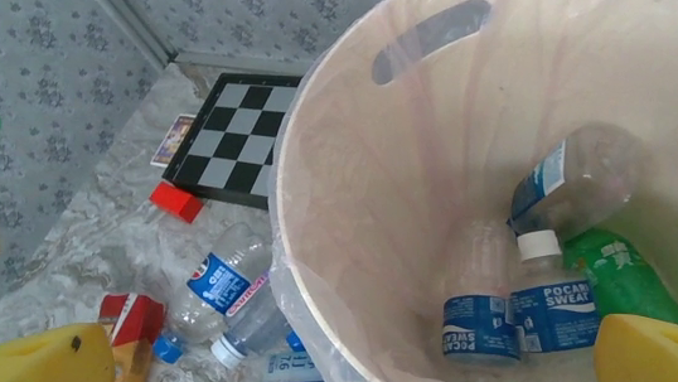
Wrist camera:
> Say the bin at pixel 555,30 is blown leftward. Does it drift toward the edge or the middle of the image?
The middle
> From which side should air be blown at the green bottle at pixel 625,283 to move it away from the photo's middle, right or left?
Left
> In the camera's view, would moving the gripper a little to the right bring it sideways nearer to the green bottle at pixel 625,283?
Yes
